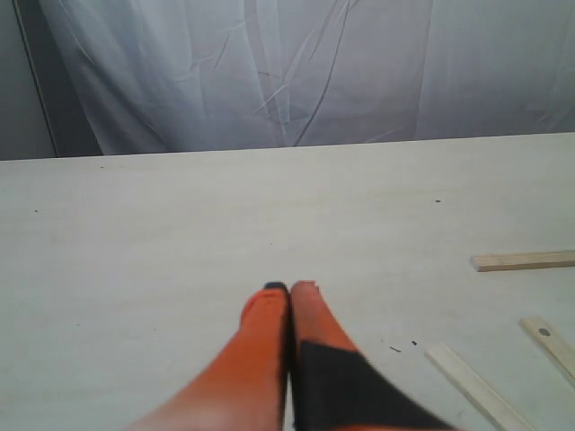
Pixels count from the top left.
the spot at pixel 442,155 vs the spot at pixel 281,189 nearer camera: spot at pixel 281,189
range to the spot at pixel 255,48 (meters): 0.74
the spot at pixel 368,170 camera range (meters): 0.63
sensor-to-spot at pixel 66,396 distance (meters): 0.31
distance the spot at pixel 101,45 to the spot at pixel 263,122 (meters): 0.30
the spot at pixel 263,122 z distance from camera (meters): 0.81
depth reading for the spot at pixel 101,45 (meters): 0.76
